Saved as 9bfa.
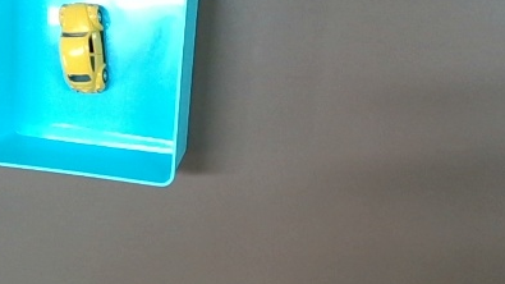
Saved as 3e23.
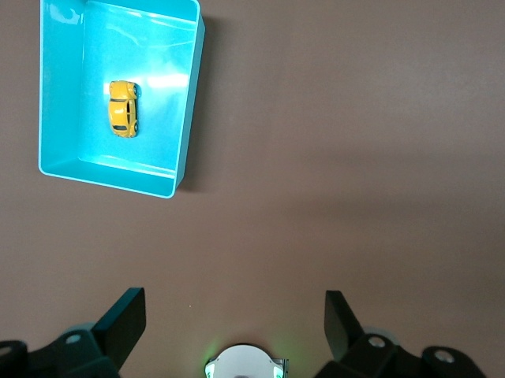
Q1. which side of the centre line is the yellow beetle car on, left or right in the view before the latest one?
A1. left

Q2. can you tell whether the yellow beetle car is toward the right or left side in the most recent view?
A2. left

